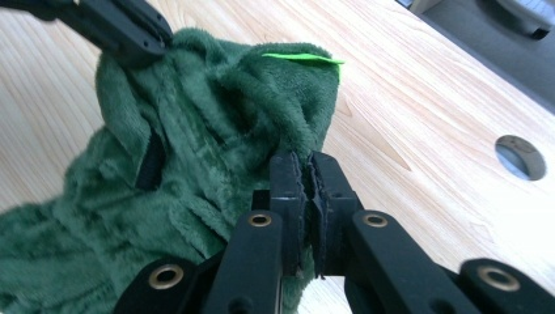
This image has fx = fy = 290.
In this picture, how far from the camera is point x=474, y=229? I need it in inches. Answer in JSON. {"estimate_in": 9.0}
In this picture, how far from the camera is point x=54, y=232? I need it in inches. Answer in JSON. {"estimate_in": 6.6}
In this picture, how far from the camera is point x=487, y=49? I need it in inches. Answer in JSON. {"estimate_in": 50.7}
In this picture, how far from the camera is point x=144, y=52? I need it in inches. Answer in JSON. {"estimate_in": 5.4}
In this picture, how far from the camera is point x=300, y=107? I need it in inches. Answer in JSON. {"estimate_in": 4.6}
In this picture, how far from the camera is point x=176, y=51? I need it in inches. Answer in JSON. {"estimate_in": 6.0}
